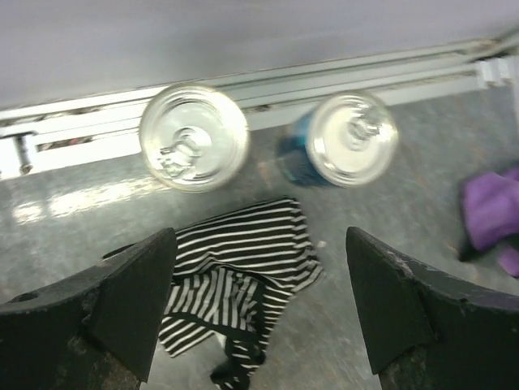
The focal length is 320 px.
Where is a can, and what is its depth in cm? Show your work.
Position in the image: (193, 129)
Opposite edges: (139, 138), (249, 138)
Size in the image = 249 - 139 = 110 px
Real size ≈ 8.3 cm
Distance = focal length * real size / size in the image = 320 * 8.3 / 110 = 24.1 cm
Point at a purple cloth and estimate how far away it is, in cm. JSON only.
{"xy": [491, 195], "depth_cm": 39.1}
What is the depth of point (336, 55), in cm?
41.1
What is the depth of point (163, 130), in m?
0.24
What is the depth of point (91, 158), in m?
0.33
